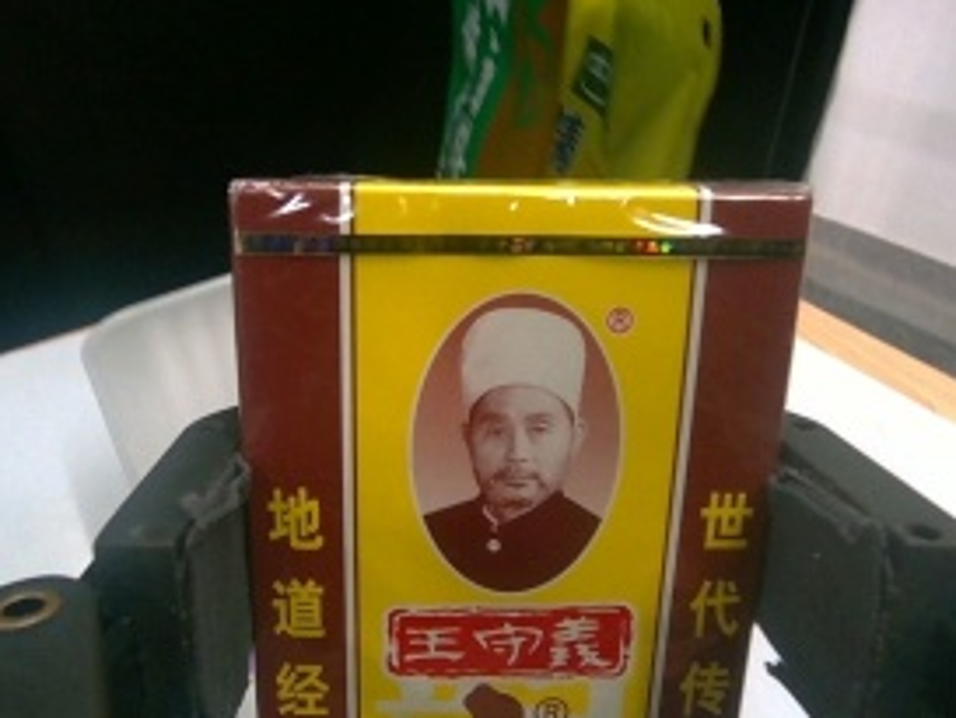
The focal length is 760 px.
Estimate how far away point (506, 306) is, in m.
0.078
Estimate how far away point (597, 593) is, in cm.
8.6
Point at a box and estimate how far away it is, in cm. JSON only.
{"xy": [516, 351], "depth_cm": 7.9}
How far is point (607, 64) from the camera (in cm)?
24.7
